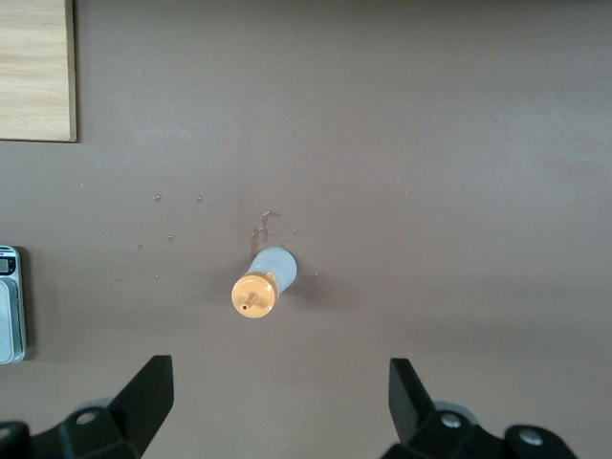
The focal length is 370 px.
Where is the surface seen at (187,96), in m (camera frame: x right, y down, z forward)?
(-0.189, -0.212, 0.577)

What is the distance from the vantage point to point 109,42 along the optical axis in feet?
1.889

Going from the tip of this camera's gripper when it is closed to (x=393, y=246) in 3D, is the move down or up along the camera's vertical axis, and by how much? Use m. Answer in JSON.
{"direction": "up", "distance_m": 0.036}

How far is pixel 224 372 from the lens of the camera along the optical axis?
628 millimetres

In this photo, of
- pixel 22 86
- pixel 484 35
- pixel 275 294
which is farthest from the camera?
pixel 22 86

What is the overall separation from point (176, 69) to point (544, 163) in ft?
1.905

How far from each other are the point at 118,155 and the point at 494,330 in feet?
2.191

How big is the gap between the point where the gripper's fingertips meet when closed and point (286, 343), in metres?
0.469

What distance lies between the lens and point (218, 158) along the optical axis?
23.04 inches

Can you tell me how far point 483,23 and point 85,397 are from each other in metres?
0.893

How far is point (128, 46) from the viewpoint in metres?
0.574

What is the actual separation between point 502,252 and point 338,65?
0.382 m

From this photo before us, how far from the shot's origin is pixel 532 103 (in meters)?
0.542

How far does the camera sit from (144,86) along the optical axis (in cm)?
58.0

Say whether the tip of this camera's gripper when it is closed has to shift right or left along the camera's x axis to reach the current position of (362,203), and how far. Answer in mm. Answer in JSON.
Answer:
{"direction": "right", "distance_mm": 95}

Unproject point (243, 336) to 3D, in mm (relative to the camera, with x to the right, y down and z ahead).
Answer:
(-109, 175, 618)

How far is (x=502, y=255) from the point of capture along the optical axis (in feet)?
1.875

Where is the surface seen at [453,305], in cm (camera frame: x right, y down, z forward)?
(23.1, 11.8, 58.6)

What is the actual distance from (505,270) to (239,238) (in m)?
0.422

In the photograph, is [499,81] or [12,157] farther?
[12,157]

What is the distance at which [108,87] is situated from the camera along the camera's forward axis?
0.584 meters

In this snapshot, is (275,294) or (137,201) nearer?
(275,294)

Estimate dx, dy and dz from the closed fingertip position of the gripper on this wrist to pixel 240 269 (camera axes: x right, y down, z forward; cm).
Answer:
(-10.0, 0.2, 44.1)

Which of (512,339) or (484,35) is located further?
(512,339)

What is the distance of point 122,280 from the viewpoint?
2.039ft

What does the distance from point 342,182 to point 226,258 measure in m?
0.225

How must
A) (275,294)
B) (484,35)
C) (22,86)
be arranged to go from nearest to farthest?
(275,294) → (484,35) → (22,86)
